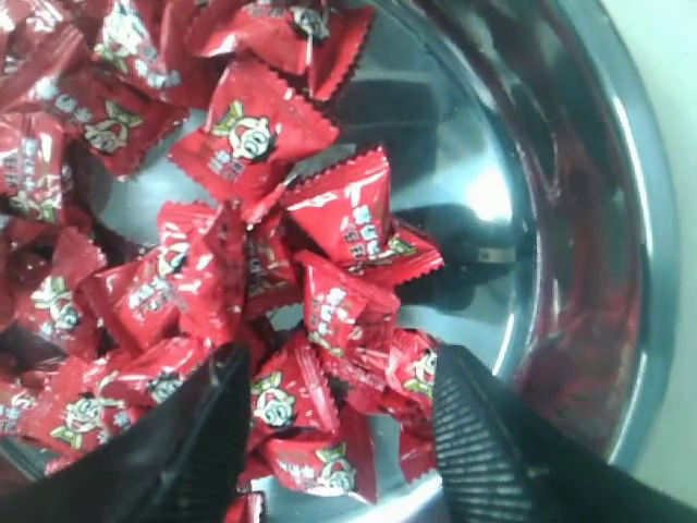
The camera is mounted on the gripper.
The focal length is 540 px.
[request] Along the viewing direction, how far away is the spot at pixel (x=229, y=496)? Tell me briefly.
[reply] 10.2 centimetres, roughly.
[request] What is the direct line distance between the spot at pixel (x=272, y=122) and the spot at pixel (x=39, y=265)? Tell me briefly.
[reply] About 8.0 centimetres apart.
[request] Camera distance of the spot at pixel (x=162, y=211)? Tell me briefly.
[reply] Around 14.3 centimetres.
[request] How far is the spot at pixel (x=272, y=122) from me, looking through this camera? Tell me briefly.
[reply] Its depth is about 14.0 centimetres.
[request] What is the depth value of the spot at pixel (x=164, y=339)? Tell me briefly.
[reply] Estimated at 15.4 centimetres.
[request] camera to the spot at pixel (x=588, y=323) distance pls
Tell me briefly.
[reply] 13.9 centimetres, roughly.
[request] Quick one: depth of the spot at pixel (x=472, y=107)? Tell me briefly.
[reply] Estimated at 14.9 centimetres.
